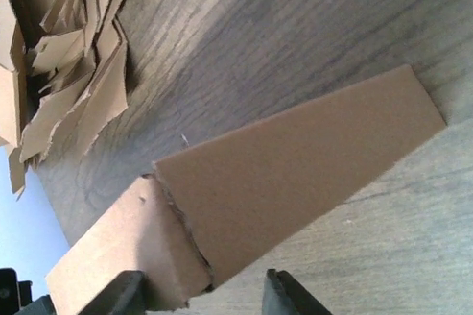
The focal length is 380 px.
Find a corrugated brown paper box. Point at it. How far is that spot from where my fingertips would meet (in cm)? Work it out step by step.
Where the fingertips would meet: pixel (204, 292), depth ≈ 9.5 cm
Corrugated brown paper box: pixel (221, 201), depth ≈ 9.1 cm
Ahead = object depth - fingertip depth = 9.1 - 9.5 = -0.4 cm
Right of the fingertips ≈ 0.4 cm
Down from the fingertips ≈ -2.4 cm
Total distance = √(ahead² + right² + down²) = √((-0.4)² + 0.4² + (-2.4)²) = 2.5 cm
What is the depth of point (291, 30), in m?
0.195
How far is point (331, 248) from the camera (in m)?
0.221
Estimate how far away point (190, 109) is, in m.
0.283
